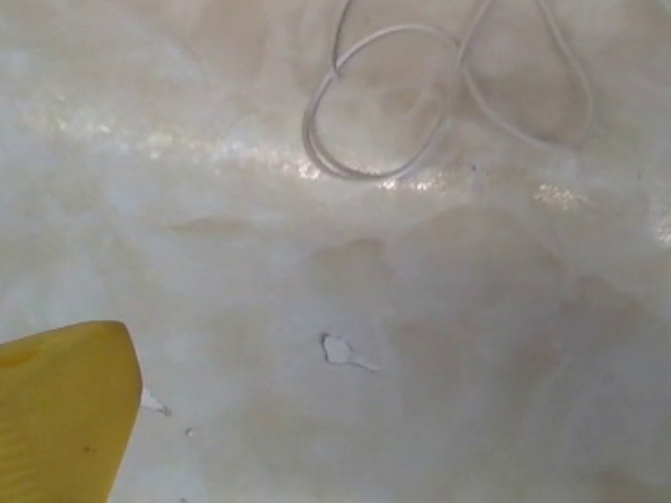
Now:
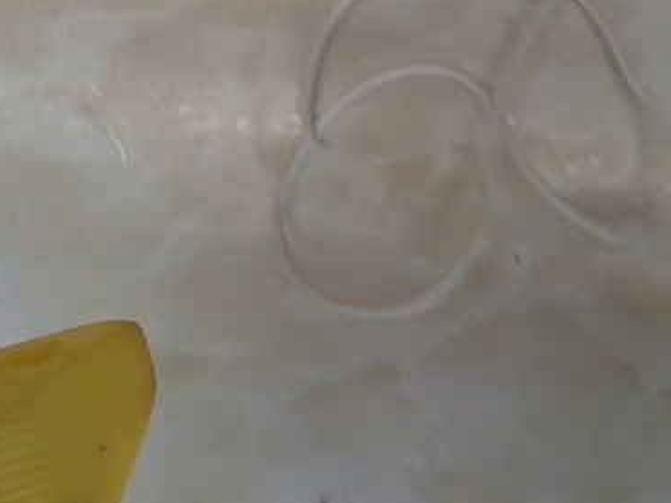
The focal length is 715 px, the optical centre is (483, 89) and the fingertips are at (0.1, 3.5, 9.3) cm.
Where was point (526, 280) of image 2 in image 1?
[478, 183]
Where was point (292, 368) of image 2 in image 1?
[308, 234]
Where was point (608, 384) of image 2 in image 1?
[537, 267]
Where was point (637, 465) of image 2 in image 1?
[557, 334]
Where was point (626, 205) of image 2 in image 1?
[554, 133]
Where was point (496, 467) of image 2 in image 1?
[448, 322]
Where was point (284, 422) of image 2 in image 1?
[300, 274]
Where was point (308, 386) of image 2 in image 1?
[318, 248]
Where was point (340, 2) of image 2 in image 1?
out of view
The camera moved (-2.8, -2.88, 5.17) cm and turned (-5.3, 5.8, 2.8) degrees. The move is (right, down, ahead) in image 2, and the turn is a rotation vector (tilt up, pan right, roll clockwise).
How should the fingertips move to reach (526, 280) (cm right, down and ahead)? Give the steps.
Same point in image 1: (478, 183)
Lens distortion: small
Corrected for the turn = (478, 183) rotated by (5.3, -5.8, -2.8) degrees = (409, 119)
Disparity in y = 119 − 280 = -161 px
Pixels from centre = 119 − 89 = 30 px
Depth = (focal length × move down − pixels from centre × move ahead) / disparity = (715 × (-2.88) − 30 × 5.17) / (-161) = (-2059.2 − 155.1) / (-161) = -2214.3 / (-161) = 13.8 cm
Right of the camera = (x − centre x) × depth / focal length = (526 − 483) × 13.8 / 715 = 0.8 cm
Down from the camera = (y − centre y) × depth / focal length = (280 − 89) × 13.8 / 715 = 3.7 cm
From the fingertips = (right, down, depth) − fingertips = (0.8, 3.7, 13.8) − (0.1, 3.5, 9.3) = (0.7, 0.2, 4.5) cm
Between the fingers? no
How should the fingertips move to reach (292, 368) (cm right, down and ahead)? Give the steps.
Same point in image 1: (308, 234)
Lens distortion: small
Corrected for the turn = (308, 234) rotated by (5.3, -5.8, -2.8) degrees = (238, 180)
Disparity in y = 180 − 368 = -188 px
Pixels from centre = 180 − 89 = 91 px
Depth = (focal length × move down − pixels from centre × move ahead) / disparity = (715 × (-2.88) − 91 × 5.17) / (-188) = (-2059.2 − 470.47) / (-188) = -2529.67 / (-188) = 13.5 cm
Right of the camera = (x − centre x) × depth / focal length = (292 − 483) × 13.5 / 715 = -3.6 cm
Down from the camera = (y − centre y) × depth / focal length = (368 − 89) × 13.5 / 715 = 5.3 cm
From the fingertips = (right, down, depth) − fingertips = (-3.6, 5.3, 13.5) − (0.1, 3.5, 9.3) = (-3.7, 1.8, 4.2) cm
Between the fingers? no
